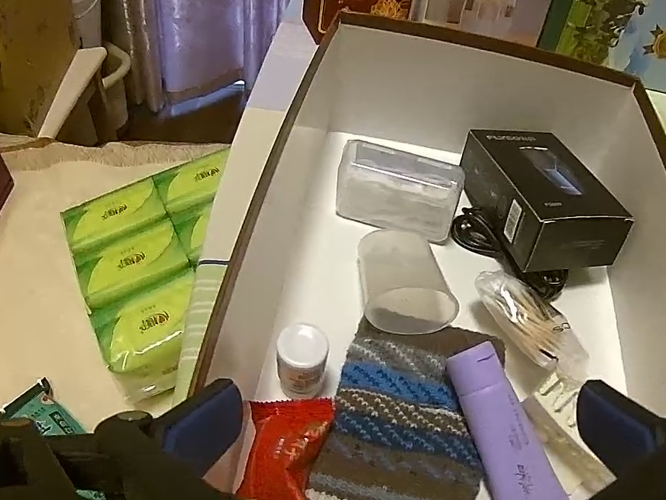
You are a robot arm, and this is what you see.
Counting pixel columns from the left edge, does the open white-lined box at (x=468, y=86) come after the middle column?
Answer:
Yes.
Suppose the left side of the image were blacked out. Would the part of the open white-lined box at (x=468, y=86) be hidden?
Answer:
No.
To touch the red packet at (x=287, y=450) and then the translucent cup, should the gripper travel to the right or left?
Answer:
Right.
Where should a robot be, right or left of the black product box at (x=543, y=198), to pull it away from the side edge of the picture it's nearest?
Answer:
Left.
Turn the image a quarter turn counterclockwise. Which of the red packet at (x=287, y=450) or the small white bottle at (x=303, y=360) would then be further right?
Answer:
The red packet.
